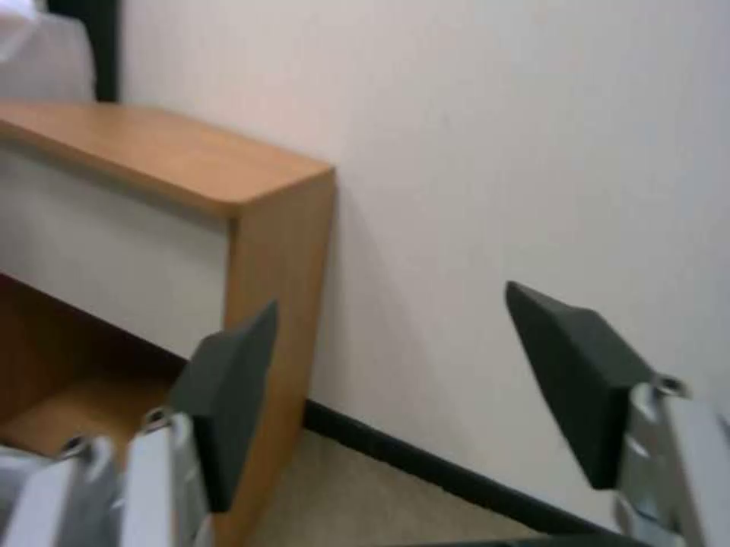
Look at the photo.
Depth of the table near (175, 162) from the viewer in mm? 443
